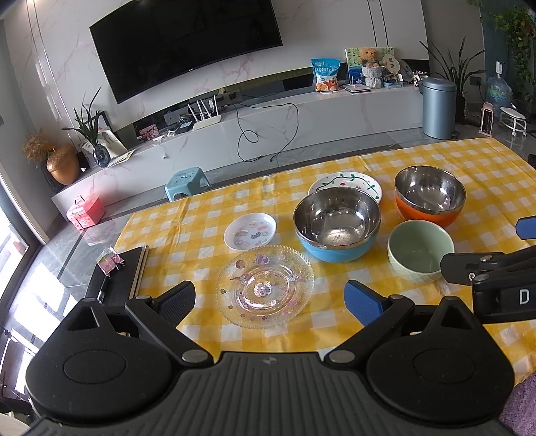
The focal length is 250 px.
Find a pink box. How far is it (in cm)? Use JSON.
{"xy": [84, 214], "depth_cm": 150.9}
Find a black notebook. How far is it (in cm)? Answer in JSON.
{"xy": [123, 283], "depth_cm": 40.8}
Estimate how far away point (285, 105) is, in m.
1.43
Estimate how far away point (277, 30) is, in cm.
121.5
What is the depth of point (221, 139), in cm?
152.3
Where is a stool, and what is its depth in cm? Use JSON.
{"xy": [190, 182], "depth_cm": 129.5}
